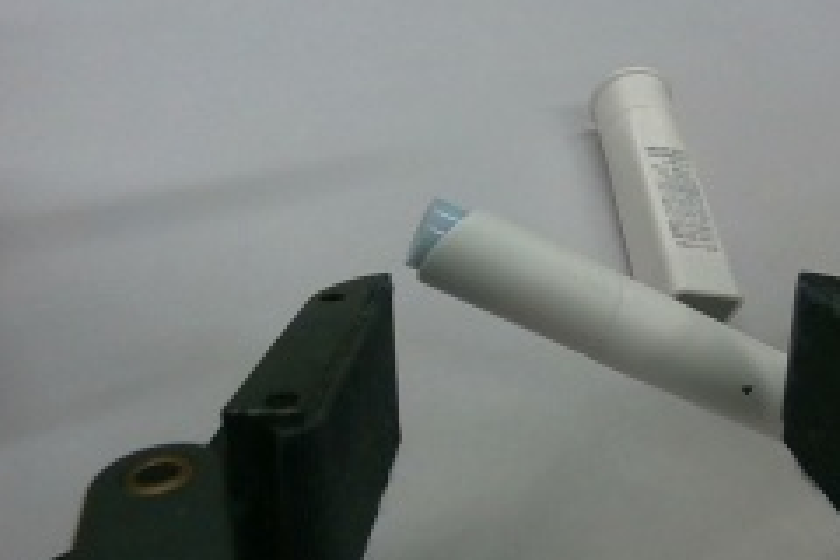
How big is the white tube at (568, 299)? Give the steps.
Real size ≈ 5.1 cm
Opposite edges: (422, 232), (781, 396)
Size in pixels = √((781 - 422)² + (396 - 232)²) = 395 px
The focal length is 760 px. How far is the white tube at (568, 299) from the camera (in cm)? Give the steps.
Distance = focal length × real size / size in pixels = 760 × 5.1 / 395 = 9.8 cm
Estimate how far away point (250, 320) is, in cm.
16.5
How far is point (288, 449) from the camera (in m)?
0.066
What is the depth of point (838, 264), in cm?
24.6
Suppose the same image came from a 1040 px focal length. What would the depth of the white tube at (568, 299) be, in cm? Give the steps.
Distance = focal length × real size / size in pixels = 1040 × 5.1 / 395 = 13.4 cm
